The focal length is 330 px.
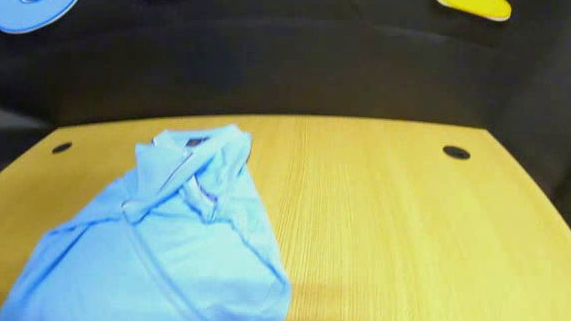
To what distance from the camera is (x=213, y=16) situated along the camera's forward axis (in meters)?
0.52

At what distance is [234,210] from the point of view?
14.63 inches

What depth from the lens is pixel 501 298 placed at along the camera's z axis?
237 mm

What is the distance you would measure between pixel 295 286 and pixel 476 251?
208 mm

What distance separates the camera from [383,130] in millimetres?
604

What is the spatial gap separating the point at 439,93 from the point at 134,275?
2.110ft

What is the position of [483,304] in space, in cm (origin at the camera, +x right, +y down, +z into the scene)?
(19.3, 14.0, 23.4)

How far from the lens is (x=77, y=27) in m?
0.50

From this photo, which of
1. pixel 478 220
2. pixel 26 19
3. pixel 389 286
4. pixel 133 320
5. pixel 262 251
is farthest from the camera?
pixel 26 19

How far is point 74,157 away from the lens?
55.3cm

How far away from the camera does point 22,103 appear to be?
60.5 centimetres

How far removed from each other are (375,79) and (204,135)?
35.0cm

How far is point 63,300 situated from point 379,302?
30.8 centimetres

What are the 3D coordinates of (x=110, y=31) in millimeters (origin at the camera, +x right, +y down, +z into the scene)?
(-325, -305, 520)

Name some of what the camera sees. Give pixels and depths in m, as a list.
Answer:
- table (437, 264): 0.286 m

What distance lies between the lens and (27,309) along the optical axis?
21.7cm

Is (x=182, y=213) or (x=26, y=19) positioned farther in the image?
(x=26, y=19)
